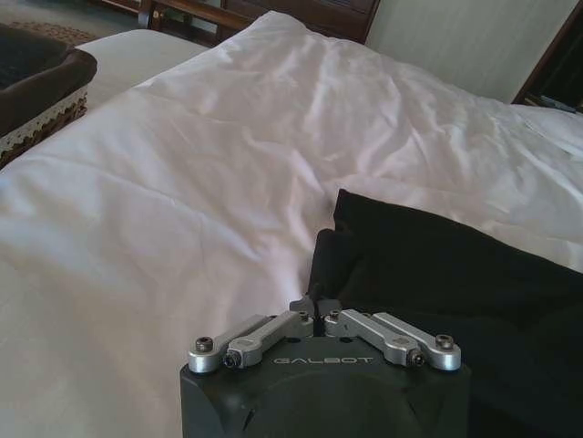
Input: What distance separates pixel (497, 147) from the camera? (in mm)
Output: 852 millimetres
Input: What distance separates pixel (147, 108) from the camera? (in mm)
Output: 407 millimetres
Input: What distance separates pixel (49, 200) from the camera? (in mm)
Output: 266 millimetres
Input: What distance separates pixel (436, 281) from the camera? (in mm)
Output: 342 millimetres
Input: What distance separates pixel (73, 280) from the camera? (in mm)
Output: 229 millimetres
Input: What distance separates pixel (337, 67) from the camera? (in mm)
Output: 1001 millimetres
